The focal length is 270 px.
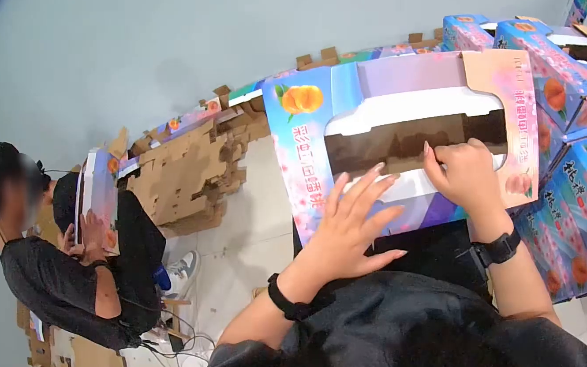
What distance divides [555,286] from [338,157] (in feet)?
1.775

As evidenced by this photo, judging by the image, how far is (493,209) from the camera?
0.914 ft

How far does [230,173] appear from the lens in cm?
139.5

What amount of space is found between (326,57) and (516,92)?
118.4 cm

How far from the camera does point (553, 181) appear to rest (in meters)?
0.332

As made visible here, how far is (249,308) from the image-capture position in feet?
1.197

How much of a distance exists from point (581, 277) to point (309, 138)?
0.553 m

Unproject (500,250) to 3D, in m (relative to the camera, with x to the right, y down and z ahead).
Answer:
(0.267, 0.087, 0.270)

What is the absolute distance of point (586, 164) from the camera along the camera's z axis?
23.3 centimetres

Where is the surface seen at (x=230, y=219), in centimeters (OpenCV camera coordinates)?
(-31.0, 16.9, 128.2)

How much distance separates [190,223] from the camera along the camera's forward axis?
130.3 centimetres

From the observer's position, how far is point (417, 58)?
29.9 centimetres

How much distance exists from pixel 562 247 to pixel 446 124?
0.355 m

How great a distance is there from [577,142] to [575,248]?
204 millimetres

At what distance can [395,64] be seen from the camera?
0.308 meters

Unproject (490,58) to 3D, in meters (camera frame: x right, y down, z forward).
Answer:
(0.254, -0.182, 0.268)

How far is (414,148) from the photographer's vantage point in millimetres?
415

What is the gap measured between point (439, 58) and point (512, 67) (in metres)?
0.117
